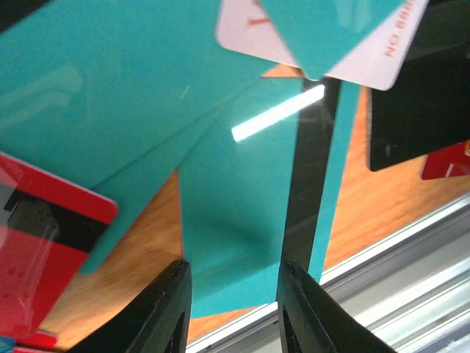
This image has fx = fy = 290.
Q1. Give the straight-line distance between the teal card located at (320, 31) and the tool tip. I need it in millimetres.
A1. 77 millimetres

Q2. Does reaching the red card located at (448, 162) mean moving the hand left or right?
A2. Right

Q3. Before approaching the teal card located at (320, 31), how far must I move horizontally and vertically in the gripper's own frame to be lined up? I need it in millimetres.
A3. Right: 21 millimetres; up: 73 millimetres

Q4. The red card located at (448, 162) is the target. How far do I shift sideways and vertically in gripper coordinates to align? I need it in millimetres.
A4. Right: 79 millimetres; up: 30 millimetres

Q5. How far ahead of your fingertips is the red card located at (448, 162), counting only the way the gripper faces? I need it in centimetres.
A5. 2.8 centimetres

